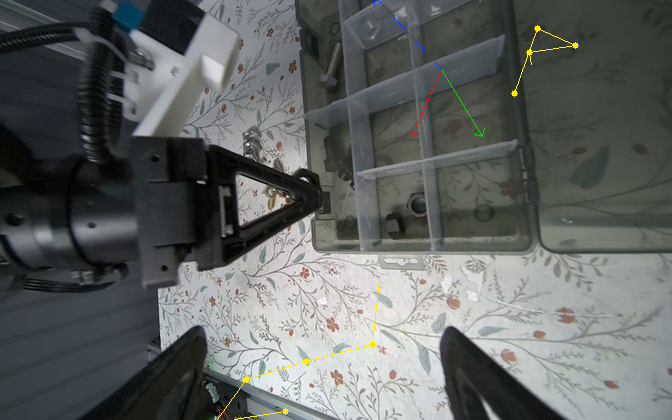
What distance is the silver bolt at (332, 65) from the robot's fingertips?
About 11.6 inches straight-line.

